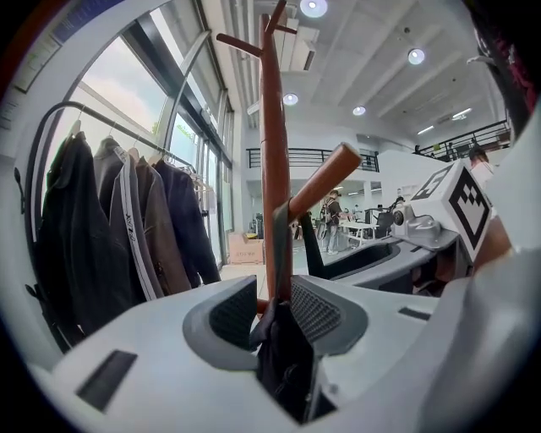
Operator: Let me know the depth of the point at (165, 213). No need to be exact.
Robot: around 0.4 m
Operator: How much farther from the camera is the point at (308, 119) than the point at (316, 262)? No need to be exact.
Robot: around 4.2 m
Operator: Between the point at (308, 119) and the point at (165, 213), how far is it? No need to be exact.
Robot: around 5.8 m
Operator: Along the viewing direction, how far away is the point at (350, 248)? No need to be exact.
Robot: around 3.3 m
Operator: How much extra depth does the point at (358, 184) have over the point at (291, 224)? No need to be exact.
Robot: around 4.8 m
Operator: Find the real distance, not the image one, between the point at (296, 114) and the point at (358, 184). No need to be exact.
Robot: around 4.0 m
